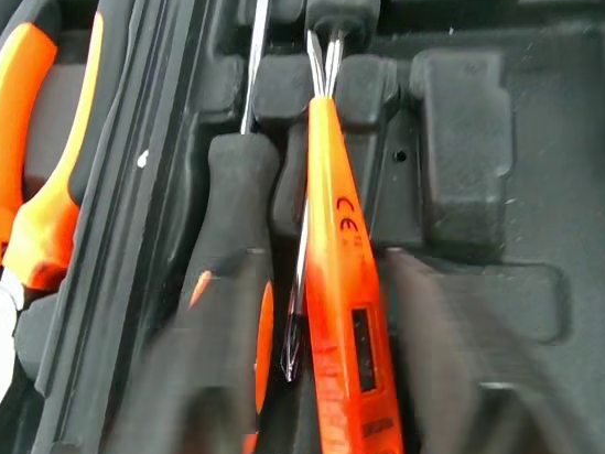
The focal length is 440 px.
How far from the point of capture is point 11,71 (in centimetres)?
13.7

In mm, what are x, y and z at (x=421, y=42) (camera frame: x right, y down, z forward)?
(35, -55, 131)

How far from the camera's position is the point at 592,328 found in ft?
0.328

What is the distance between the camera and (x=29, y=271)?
11.4cm

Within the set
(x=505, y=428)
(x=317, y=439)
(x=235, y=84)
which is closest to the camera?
(x=505, y=428)

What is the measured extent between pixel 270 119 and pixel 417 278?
0.195 feet

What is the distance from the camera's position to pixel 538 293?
10.3cm

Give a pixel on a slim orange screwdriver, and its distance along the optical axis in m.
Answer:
(342, 295), 0.092 m

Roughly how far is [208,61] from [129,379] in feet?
0.290

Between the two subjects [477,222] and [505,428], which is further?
[477,222]

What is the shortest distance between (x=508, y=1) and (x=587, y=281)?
0.076 meters

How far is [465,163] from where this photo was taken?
99 mm

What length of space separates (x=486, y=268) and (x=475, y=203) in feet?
0.063

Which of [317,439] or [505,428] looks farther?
[317,439]

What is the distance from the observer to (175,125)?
11.7cm

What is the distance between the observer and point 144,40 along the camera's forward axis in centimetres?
12.5

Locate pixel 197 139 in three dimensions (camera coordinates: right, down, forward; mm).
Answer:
(-29, -24, 119)

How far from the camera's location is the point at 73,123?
132 mm
